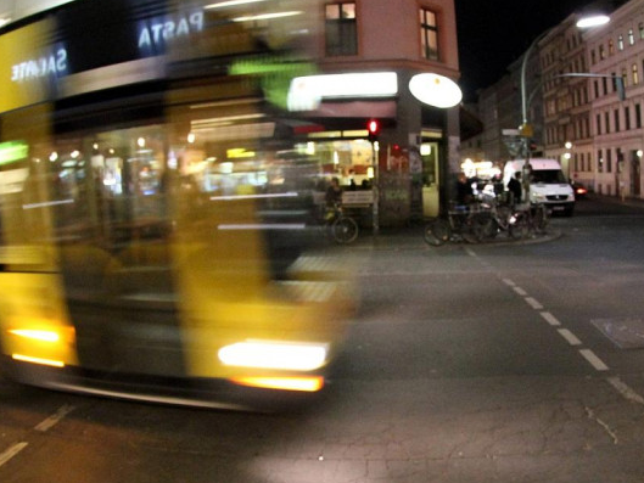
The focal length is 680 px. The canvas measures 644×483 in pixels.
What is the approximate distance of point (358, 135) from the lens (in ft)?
78.4

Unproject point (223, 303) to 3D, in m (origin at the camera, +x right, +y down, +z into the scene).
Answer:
(-0.67, 0.42, 4.71)

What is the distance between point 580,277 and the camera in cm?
1259

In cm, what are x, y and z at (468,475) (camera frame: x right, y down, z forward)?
(97, 155, 451)

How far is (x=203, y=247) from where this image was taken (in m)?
4.75

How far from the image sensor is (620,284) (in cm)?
1168

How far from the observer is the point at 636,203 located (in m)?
40.8

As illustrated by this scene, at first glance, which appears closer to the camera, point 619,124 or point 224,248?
point 224,248

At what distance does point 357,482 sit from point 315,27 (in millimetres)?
3610

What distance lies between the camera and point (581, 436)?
16.7 ft

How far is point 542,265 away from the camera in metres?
14.5

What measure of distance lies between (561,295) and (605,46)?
5226 centimetres

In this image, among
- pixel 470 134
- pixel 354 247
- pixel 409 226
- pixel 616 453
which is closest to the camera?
pixel 616 453

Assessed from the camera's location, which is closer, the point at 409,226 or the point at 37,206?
the point at 37,206

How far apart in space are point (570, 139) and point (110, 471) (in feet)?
234

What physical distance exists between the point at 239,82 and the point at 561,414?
3692mm

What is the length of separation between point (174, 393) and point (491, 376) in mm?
3184

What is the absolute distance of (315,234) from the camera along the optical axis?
556 cm

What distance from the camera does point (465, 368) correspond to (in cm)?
701

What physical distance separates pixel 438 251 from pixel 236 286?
13.6 m

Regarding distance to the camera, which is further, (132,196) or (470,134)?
(470,134)

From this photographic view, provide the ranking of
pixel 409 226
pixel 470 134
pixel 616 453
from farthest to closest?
1. pixel 470 134
2. pixel 409 226
3. pixel 616 453

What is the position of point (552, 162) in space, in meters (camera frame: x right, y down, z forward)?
(11.36, -3.90, 32.87)
